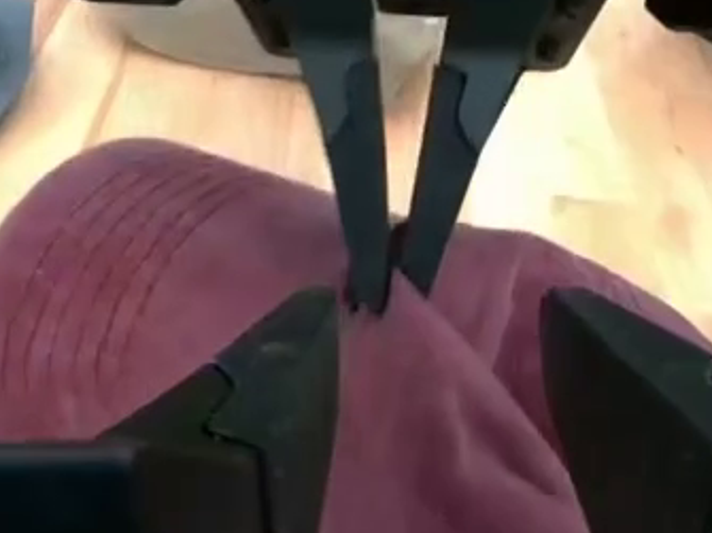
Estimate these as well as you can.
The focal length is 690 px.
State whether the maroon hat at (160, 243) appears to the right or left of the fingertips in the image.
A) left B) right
A)
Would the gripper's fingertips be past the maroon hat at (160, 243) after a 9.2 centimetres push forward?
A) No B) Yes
B)
